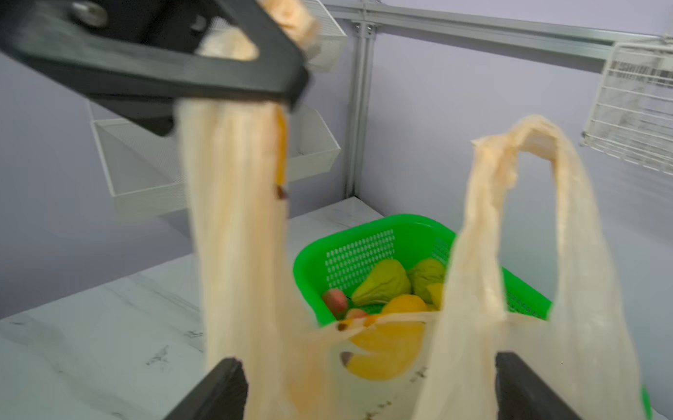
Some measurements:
How far is the point at (x=273, y=2) from me, looking through this camera (centimeters)? Reply in plain English.
=> The camera is 10.7 centimetres from the point at (x=273, y=2).
When you look at this photo, can you tell me which of the two, the point at (x=531, y=393) or the point at (x=48, y=359), is positioned farther away from the camera that took it? Reply in plain English.
=> Probably the point at (x=48, y=359).
Compare the point at (x=395, y=88) with the point at (x=142, y=217): which one is closer to the camera? Reply in plain English.
=> It's the point at (x=142, y=217).
Which one is more in the foreground, the point at (x=623, y=22) or the point at (x=84, y=335)? Reply in plain English.
=> the point at (x=623, y=22)
Now find how far the point at (x=142, y=217) is from the point at (x=84, y=335). (Unit: centimeters) Reply in plain English.
=> Just about 16.9 centimetres.
